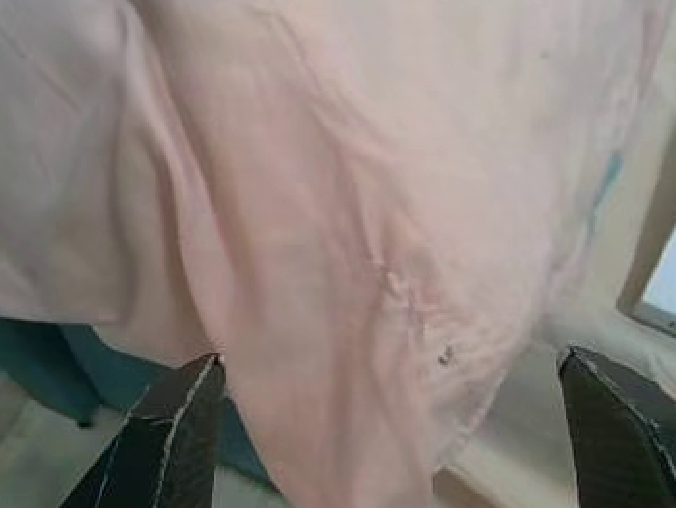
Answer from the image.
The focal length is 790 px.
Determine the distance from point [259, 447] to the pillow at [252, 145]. ~96 mm.
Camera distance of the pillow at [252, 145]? ~209 mm.
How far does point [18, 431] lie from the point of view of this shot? ~762 mm.
